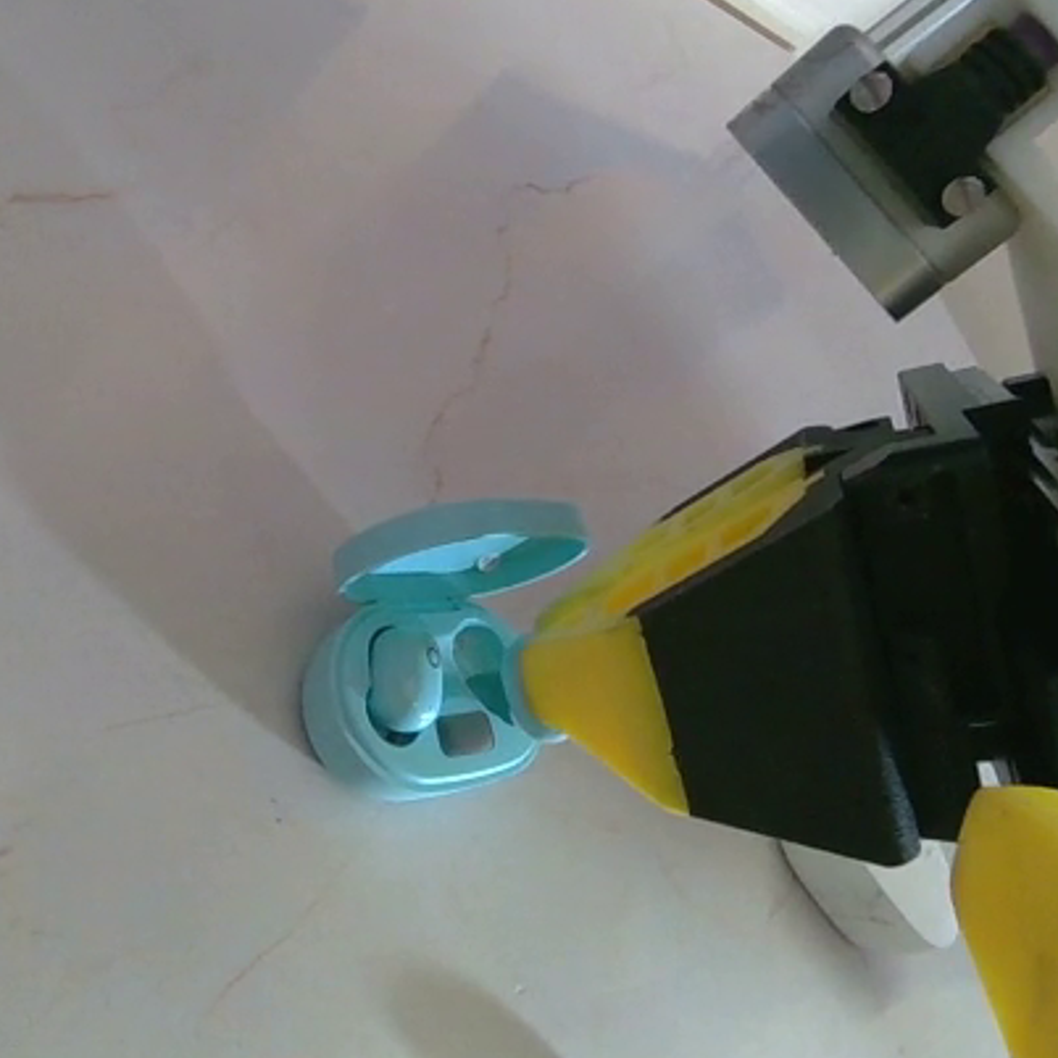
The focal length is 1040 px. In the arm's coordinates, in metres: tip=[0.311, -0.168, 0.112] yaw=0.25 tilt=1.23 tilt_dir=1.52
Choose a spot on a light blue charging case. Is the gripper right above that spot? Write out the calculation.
Light blue charging case: pixel (409, 704)
Where the gripper would land: (13, 1010)
Gap right in the image ≈ 0.055 m
Gap up in the image ≈ 0.056 m
Image right, in the arm's axes = (cos(yaw), sin(yaw)) = (cos(0.25), sin(0.25)) = (0.969, 0.247)
Image up, in the arm's axes = (-sin(yaw), cos(yaw)) = (-0.247, 0.969)
Move = gap right · image right + gap up · image up = 0.055 · (0.969, 0.247) + 0.056 · (-0.247, 0.969) = (0.039, 0.068) m
New position = tip + move = (0.311, -0.168) + (0.039, 0.068) = (0.350, -0.100) m
Distance to move = √(0.039² + 0.068²) = 0.078 m
Lined up (within 0.02 m)? 0.078 ≥ 0.02, so no
